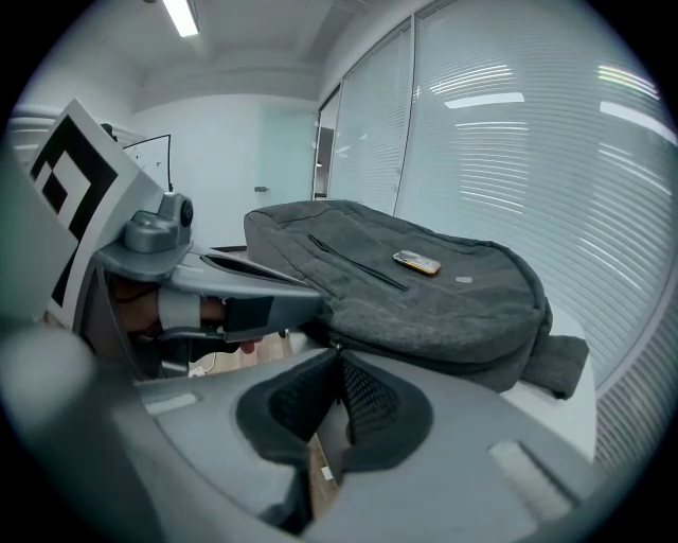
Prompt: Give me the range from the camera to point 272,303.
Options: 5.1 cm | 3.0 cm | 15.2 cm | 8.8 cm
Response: 8.8 cm

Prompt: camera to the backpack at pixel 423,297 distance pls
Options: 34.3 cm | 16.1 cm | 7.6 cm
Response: 16.1 cm

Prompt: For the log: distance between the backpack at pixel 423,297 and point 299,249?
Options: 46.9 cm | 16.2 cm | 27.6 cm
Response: 16.2 cm

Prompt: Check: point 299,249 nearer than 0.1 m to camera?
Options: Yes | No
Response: No

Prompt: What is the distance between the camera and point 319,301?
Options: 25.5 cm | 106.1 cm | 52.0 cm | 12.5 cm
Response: 12.5 cm

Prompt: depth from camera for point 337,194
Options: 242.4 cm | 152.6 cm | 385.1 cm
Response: 152.6 cm

